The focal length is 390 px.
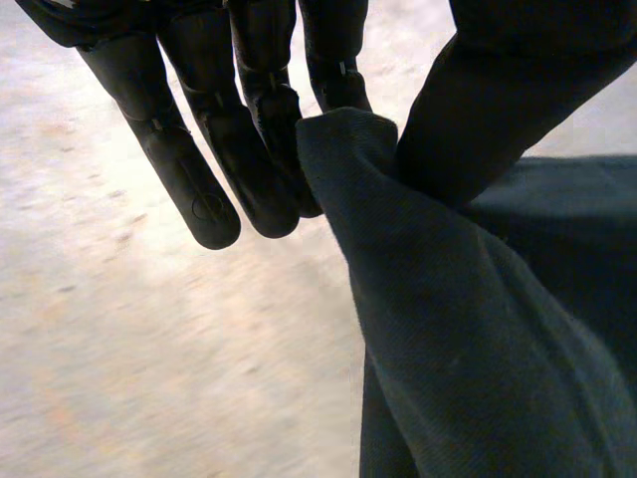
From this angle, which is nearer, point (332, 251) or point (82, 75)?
point (332, 251)

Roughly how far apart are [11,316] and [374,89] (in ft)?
2.502

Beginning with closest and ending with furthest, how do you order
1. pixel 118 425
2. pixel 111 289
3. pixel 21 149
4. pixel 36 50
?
1. pixel 118 425
2. pixel 111 289
3. pixel 21 149
4. pixel 36 50

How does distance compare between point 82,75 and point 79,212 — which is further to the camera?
point 82,75

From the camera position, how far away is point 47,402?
47.6cm

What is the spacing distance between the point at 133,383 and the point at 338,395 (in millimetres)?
268

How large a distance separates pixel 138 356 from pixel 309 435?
24.7 centimetres

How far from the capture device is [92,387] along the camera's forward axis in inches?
19.31

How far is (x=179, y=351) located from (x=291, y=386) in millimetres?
158

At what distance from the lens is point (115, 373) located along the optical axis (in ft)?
1.648

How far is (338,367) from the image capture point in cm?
54.5

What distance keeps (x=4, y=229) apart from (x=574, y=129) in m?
1.102

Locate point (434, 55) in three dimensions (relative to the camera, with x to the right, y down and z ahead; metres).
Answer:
(0.278, -0.452, 0.938)

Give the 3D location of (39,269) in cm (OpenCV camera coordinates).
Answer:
(-40.0, 3.9, 55.3)

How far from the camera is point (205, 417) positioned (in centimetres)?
49.2

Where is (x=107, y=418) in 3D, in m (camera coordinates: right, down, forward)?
(-0.260, 0.217, 0.477)

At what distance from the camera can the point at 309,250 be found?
0.631 m

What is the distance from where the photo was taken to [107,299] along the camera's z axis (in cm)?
54.7

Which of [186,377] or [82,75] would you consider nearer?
[186,377]

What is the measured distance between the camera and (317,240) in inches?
25.23

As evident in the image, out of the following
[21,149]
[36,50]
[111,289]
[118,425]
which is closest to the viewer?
[118,425]

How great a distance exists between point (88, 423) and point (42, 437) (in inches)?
1.93

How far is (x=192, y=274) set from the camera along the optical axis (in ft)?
1.915
